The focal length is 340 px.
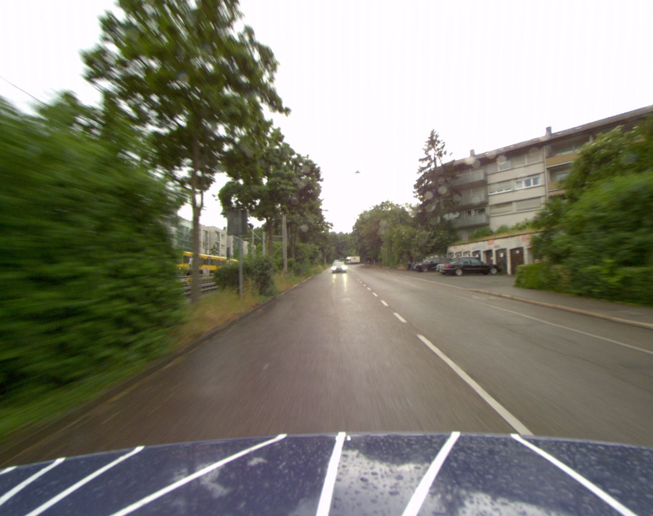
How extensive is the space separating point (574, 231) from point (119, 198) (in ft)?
46.2

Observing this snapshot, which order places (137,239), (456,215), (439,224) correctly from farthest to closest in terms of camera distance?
(456,215)
(439,224)
(137,239)

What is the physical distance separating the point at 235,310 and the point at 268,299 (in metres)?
4.22

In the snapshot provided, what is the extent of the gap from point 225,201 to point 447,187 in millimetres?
31289

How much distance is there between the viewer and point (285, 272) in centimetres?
2330

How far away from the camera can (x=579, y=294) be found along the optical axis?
11093mm

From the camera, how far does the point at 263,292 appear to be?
13.6 meters

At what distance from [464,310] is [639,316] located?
436 centimetres

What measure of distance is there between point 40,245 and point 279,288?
12494 millimetres

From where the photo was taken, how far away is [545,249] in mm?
13356

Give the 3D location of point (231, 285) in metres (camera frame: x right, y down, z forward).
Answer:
(-3.43, 1.03, 12.63)

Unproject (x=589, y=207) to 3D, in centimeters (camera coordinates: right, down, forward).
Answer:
(900, -170, 1104)

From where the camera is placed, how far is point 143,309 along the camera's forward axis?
5163 mm

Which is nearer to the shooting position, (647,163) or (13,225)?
(13,225)

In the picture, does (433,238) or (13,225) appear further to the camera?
(433,238)

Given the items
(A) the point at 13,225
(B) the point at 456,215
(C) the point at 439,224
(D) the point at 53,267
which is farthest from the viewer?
(B) the point at 456,215

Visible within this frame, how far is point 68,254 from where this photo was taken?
150 inches

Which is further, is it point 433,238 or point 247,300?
point 433,238

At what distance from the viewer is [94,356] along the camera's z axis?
13.4ft

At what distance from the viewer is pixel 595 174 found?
2233 cm

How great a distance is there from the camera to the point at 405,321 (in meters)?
8.96

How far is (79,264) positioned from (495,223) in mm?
46184

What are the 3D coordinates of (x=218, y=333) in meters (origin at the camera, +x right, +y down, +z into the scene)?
(-2.37, 1.68, 7.61)
